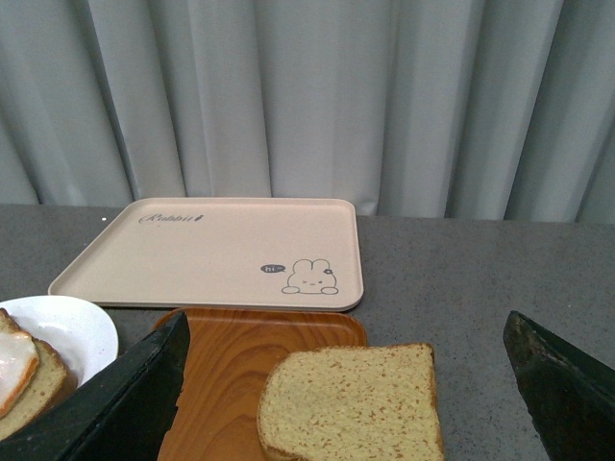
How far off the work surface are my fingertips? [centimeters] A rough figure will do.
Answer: About 23 cm.
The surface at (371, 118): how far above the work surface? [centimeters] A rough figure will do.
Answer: About 15 cm.
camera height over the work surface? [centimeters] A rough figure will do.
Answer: About 30 cm.
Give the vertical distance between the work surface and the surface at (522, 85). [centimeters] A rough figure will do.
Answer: About 20 cm.
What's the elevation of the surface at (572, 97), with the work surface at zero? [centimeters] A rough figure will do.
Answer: About 18 cm.
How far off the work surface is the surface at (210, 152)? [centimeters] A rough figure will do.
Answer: About 10 cm.
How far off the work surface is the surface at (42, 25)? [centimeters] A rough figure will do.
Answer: About 28 cm.
